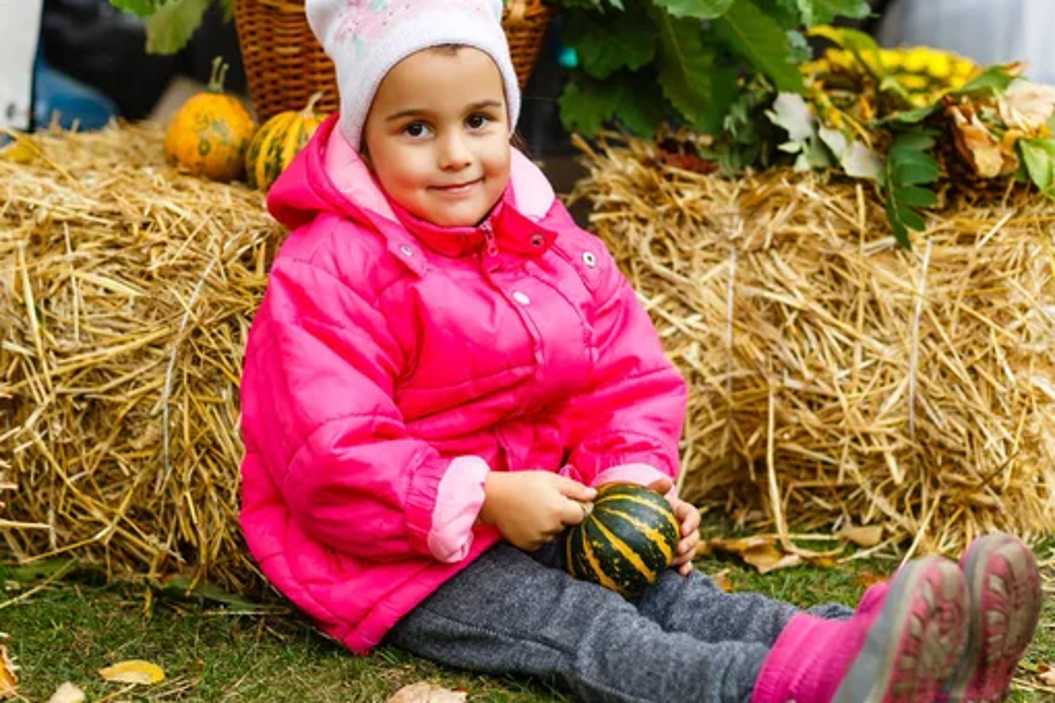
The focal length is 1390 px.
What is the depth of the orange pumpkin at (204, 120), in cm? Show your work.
Endpoints: (218, 57), (218, 181)
Real size ≈ 30.4 cm
Apparent size = 181 − 57 = 124 px
Distance = focal length × real size / apparent size = 1390 × 30.4 / 124 = 340.8 cm
